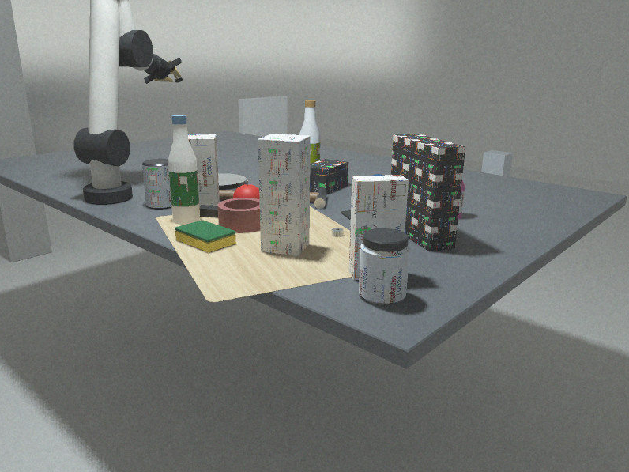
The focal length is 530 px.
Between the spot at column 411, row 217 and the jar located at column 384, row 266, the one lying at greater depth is the spot at column 411, row 217.
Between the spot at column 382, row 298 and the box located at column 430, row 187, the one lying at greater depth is the box located at column 430, row 187.
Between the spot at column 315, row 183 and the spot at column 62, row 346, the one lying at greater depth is the spot at column 62, row 346.
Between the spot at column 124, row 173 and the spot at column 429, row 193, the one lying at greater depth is the spot at column 124, row 173.
